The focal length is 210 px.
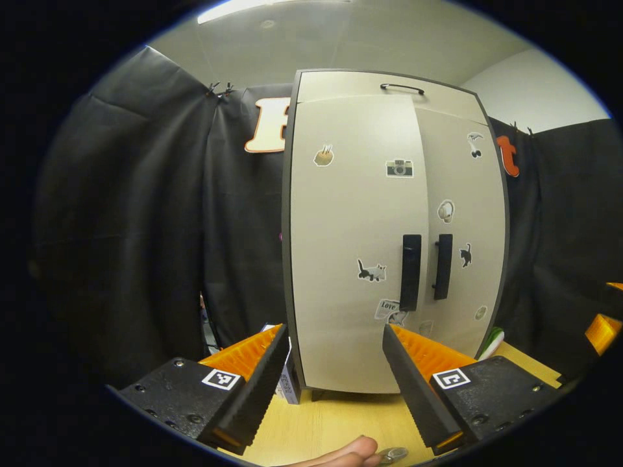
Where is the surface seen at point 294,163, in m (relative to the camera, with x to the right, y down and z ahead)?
(-0.037, -0.163, 0.402)

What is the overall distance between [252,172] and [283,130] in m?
0.236

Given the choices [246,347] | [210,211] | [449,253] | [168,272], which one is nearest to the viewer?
[246,347]

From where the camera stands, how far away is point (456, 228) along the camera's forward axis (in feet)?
1.200

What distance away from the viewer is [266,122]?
29.59 inches

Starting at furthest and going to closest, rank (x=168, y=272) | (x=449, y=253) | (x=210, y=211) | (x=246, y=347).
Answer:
(x=210, y=211), (x=168, y=272), (x=449, y=253), (x=246, y=347)

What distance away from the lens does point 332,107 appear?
0.385m

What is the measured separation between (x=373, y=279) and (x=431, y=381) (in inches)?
13.34

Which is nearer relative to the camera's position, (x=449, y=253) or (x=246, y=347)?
(x=246, y=347)

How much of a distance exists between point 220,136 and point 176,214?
44.3cm

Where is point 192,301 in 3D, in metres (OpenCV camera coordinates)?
(-0.463, 0.286, 0.660)

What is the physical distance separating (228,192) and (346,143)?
58.2cm

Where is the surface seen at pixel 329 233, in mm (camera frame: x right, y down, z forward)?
(36, 1, 399)

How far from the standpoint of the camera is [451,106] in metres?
0.348

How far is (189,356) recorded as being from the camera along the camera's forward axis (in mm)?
566

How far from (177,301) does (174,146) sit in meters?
0.623

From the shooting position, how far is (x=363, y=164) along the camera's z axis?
0.383 meters

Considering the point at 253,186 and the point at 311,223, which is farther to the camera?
the point at 253,186

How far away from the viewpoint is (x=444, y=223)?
1.216 ft

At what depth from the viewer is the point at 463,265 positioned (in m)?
0.367

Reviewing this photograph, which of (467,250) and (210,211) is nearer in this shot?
(467,250)

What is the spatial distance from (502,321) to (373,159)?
1.271 meters

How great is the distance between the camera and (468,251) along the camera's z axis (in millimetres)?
364
